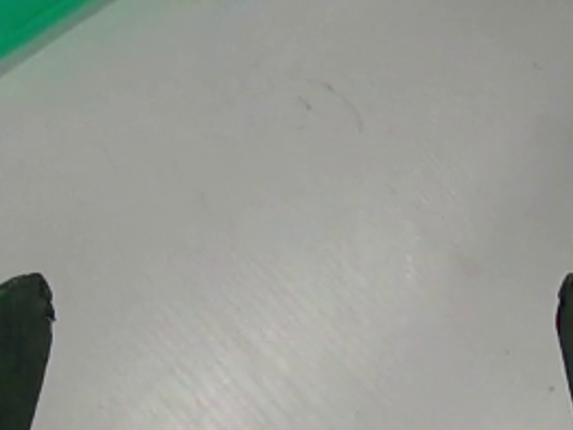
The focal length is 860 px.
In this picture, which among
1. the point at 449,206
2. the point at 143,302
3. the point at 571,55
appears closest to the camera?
the point at 143,302

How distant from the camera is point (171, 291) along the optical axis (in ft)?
1.330

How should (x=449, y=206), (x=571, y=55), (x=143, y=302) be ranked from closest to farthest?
(x=143, y=302)
(x=449, y=206)
(x=571, y=55)

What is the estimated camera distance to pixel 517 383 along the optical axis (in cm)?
42.9

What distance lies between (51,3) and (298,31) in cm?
13.1

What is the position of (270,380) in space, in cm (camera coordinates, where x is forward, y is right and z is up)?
(40.3, -0.7, -7.7)

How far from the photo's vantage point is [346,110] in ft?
1.492

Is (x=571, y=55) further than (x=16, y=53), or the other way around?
(x=571, y=55)

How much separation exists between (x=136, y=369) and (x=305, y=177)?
0.415ft

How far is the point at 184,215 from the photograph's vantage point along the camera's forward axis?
0.418 metres

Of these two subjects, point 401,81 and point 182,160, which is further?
point 401,81

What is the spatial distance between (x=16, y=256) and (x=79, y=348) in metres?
0.051

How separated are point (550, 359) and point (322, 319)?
0.121 m

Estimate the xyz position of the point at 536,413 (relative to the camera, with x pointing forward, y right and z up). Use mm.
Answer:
(426, 125, -99)

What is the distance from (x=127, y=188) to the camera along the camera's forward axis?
41.6 centimetres

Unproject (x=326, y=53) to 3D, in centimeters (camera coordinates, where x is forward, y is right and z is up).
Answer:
(46.3, 2.2, 8.8)

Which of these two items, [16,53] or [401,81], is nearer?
[16,53]

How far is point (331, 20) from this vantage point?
1.541 ft

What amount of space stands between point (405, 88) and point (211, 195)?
0.413ft

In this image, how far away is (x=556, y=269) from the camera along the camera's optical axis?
0.453 m

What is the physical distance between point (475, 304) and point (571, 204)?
0.085 m

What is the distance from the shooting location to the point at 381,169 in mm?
448

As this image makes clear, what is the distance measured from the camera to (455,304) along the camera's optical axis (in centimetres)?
43.4
